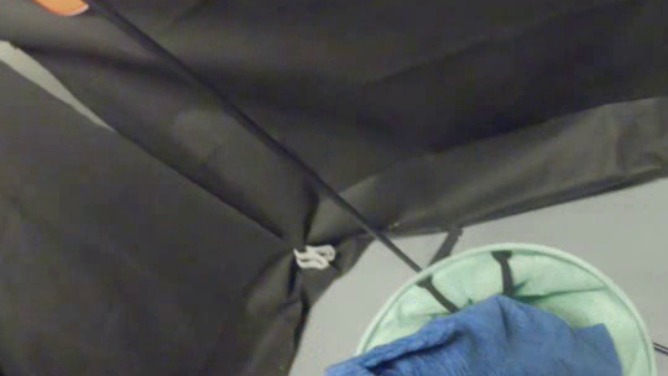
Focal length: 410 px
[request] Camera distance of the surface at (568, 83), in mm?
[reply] 619 mm
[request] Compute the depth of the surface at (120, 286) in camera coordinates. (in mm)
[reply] 989 mm
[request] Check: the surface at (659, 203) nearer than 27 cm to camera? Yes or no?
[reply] No
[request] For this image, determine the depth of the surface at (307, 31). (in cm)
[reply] 61.6 cm
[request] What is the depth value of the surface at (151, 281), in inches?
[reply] 39.3 in
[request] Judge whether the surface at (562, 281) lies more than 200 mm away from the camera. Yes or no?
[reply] Yes
